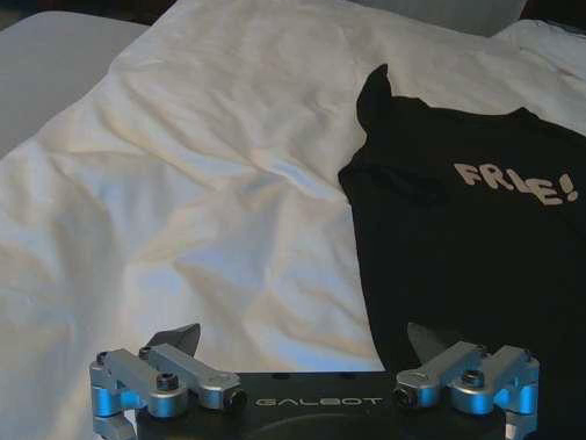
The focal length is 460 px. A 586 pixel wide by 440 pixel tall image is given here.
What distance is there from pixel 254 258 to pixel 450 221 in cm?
22.9

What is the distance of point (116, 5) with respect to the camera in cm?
295.1

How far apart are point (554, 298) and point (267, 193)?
283mm

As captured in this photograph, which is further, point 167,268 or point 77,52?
point 77,52

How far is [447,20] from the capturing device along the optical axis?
3.38 metres

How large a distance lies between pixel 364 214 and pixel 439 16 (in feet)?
11.25

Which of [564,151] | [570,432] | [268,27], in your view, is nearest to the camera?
[570,432]

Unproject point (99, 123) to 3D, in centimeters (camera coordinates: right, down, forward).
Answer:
(-22.3, -11.1, 52.0)

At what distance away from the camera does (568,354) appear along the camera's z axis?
359 millimetres

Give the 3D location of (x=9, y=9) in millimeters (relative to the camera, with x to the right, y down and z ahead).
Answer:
(-1680, -1247, 2668)

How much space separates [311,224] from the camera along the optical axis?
432 mm

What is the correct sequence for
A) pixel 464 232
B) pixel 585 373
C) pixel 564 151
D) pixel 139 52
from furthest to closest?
pixel 139 52 > pixel 564 151 > pixel 464 232 > pixel 585 373

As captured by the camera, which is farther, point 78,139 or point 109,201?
point 78,139

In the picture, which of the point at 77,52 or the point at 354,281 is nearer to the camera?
the point at 354,281

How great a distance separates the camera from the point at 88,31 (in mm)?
1333

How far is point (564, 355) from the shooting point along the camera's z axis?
0.36 metres

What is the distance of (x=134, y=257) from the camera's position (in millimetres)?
386

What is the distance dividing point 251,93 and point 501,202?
36.9cm

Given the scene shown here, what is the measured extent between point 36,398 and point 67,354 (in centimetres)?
3.5

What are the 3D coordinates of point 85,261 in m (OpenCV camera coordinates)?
(-0.161, 0.032, 0.348)

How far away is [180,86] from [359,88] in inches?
12.04

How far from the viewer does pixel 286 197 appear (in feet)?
1.52

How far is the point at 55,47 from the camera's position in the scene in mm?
1194
